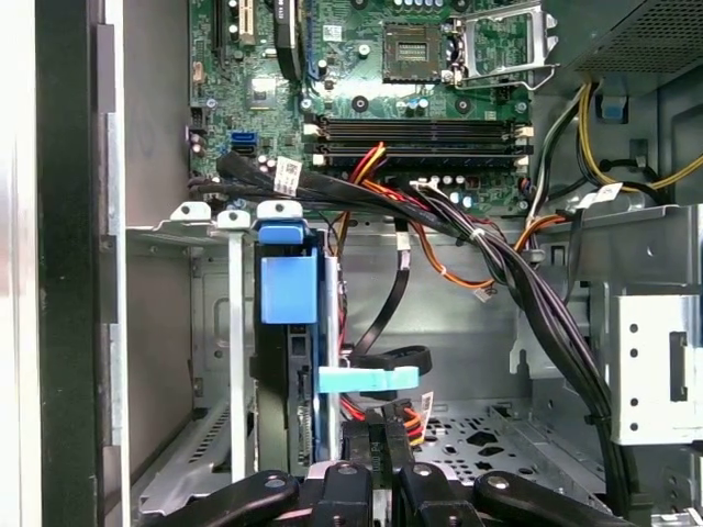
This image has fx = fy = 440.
Taking depth into account, what's the distance between pixel (300, 468) and pixel (42, 86)?
(A) 16.9 cm
(B) 26.8 cm
(A) 16.9 cm
Taking depth into account, what's the distance between pixel (681, 452) and pixel (56, 264)?
(A) 17.3 cm
(B) 25.8 cm
(C) 57.5 cm
(D) 38.5 cm
(B) 25.8 cm
Taking depth into account, what's the distance between pixel (277, 194) and pixel (290, 180) (cm)?
1.4 cm
At what distance from the camera does pixel (277, 194) appear?
(A) 24.6 cm
(B) 12.0 cm
(C) 5.8 cm
(D) 50.7 cm
(A) 24.6 cm
